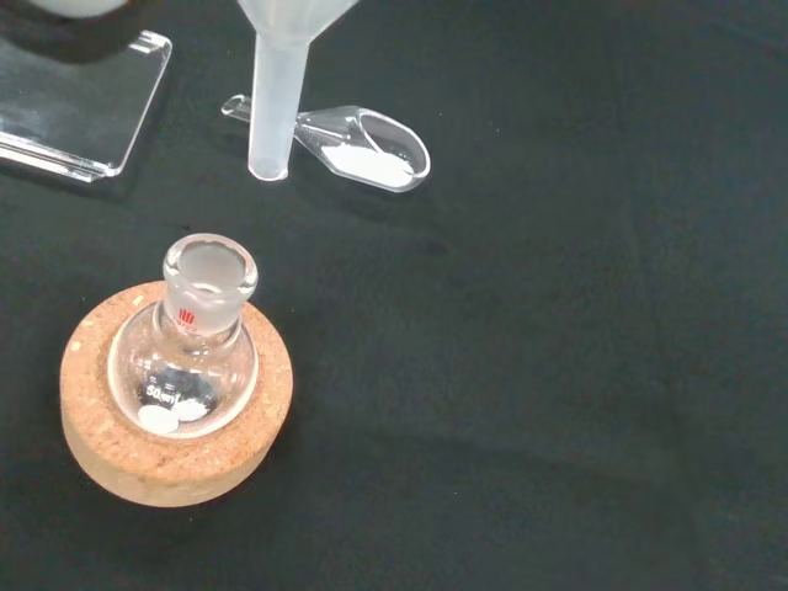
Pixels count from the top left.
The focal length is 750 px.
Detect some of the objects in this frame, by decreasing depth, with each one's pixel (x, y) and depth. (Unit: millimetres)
1. glass weighing funnel: [365, 145]; 379 mm
2. clear plastic tray: [80, 122]; 340 mm
3. glass round-bottom flask: [185, 365]; 242 mm

